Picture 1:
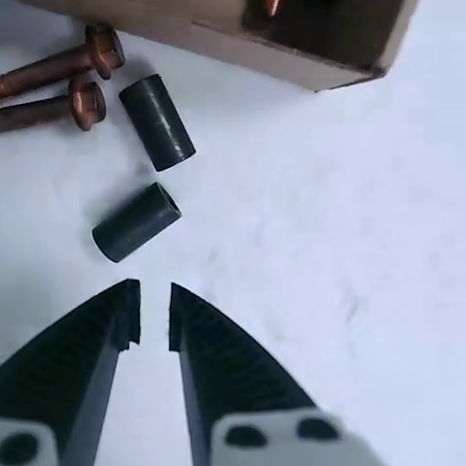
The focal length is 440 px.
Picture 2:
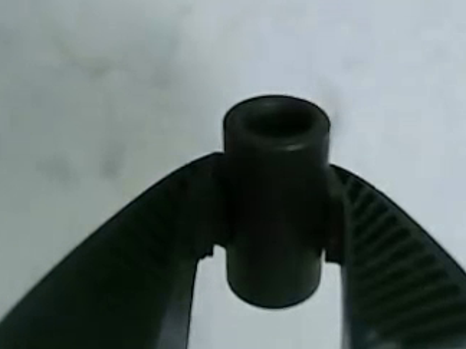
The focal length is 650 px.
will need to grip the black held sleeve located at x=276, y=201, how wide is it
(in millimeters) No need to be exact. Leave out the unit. 21
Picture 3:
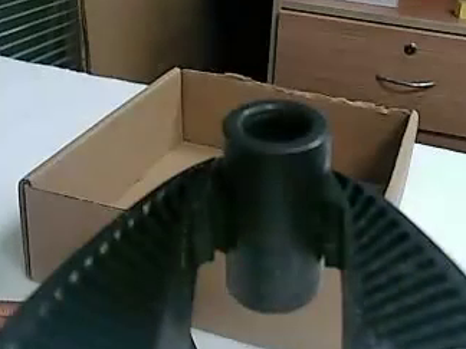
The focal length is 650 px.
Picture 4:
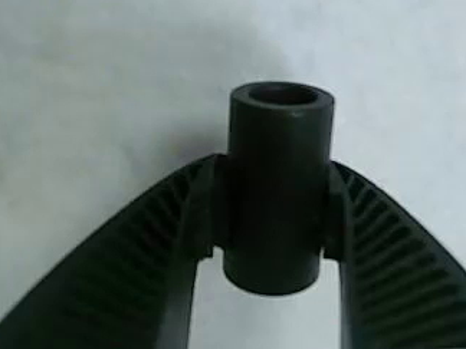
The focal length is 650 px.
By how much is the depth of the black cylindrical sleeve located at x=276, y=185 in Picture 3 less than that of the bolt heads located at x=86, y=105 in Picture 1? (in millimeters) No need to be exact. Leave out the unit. 48
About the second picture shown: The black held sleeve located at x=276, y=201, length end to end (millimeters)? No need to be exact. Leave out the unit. 44
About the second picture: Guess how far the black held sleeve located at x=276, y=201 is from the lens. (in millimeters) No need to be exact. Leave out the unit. 122
